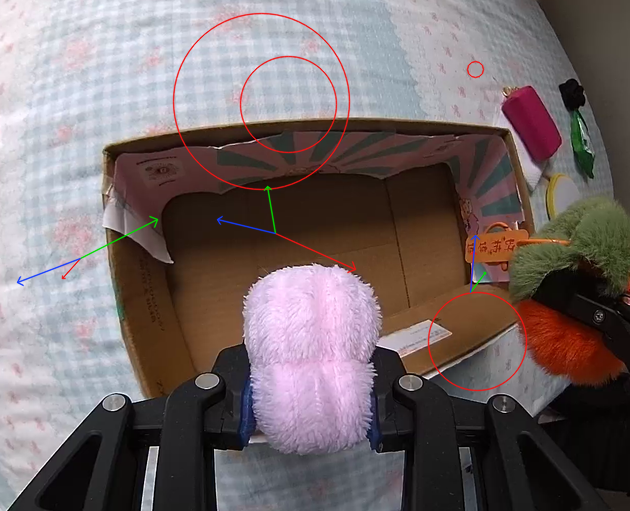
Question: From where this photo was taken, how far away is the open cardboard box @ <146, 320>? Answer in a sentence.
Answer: Measured from the camera, the open cardboard box @ <146, 320> is 0.167 m away.

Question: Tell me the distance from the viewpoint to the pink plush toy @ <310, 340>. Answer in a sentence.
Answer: The pink plush toy @ <310, 340> sits 0.082 m from the camera.

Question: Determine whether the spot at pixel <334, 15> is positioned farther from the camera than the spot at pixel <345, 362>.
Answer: yep

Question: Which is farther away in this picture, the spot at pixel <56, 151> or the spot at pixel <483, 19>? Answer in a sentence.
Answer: Seen from the camera, of the spot at pixel <56, 151> and the spot at pixel <483, 19> the further one is the spot at pixel <483, 19>.

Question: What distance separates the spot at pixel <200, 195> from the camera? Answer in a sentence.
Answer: The spot at pixel <200, 195> sits 0.243 m from the camera.

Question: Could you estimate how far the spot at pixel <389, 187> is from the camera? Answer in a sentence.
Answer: The spot at pixel <389, 187> has a depth from the camera of 0.296 m.

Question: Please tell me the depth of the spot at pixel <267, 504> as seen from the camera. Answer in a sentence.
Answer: The estimated depth of the spot at pixel <267, 504> from the camera is 0.254 m.

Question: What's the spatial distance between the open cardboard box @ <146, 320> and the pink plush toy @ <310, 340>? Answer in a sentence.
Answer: The straight-line distance between the open cardboard box @ <146, 320> and the pink plush toy @ <310, 340> is 0.131 m.

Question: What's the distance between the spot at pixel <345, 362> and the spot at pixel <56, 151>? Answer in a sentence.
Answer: The direct distance between the spot at pixel <345, 362> and the spot at pixel <56, 151> works out to 0.302 m.

